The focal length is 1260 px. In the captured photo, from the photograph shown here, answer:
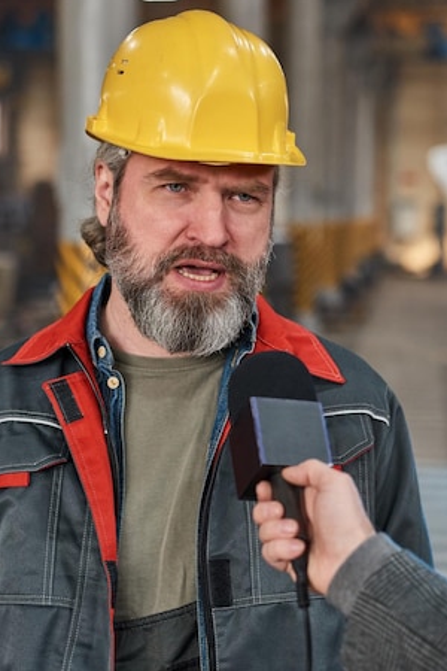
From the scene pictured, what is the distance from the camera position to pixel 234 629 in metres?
2.06

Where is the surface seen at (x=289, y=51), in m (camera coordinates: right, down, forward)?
(1.03, -4.39, 19.68)

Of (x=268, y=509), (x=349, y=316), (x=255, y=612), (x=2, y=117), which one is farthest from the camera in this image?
(x=2, y=117)

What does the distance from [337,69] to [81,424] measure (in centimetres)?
2341

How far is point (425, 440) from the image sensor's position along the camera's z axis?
35.5 feet

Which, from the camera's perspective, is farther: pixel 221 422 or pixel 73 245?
pixel 73 245

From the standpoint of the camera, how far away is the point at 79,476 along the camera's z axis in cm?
212

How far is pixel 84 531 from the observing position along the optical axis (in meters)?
2.12

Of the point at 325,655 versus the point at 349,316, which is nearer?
the point at 325,655

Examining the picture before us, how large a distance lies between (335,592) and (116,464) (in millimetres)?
796

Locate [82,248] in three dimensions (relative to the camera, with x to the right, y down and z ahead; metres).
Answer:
(-1.02, -0.63, 9.22)

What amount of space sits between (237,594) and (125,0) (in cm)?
835

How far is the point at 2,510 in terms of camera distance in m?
2.16

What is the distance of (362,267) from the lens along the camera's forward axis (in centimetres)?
2895

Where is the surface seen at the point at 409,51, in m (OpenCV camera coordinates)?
(5.30, -8.10, 36.29)

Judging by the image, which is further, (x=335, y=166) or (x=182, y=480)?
(x=335, y=166)

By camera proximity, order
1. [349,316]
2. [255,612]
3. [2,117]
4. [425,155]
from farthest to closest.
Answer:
[425,155] > [2,117] > [349,316] > [255,612]

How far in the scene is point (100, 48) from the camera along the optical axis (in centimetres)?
972

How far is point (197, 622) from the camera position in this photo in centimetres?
209

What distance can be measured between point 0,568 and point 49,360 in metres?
0.40

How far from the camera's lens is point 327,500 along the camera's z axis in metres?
1.55

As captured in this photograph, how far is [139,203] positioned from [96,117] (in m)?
0.26

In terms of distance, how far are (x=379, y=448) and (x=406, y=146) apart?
38621 mm
